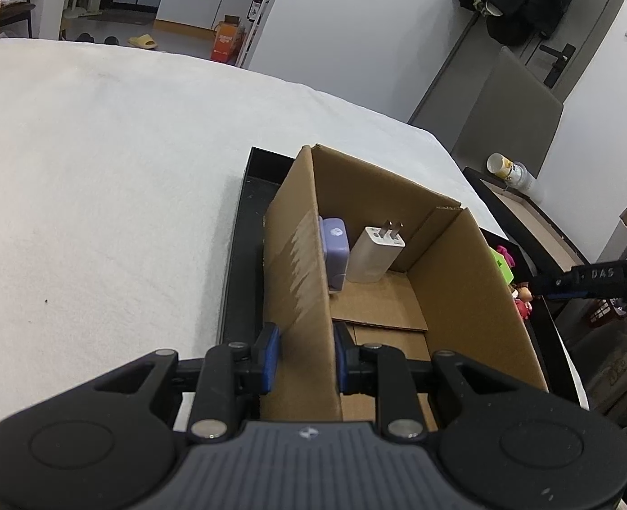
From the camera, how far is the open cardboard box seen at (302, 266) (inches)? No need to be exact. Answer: 7
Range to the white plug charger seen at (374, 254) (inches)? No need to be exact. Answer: 11
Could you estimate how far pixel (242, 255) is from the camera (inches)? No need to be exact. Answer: 11
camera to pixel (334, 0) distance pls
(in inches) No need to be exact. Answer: 47
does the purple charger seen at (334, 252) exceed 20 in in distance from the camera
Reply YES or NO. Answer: NO.
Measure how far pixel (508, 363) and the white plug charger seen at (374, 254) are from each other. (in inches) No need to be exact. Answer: 5
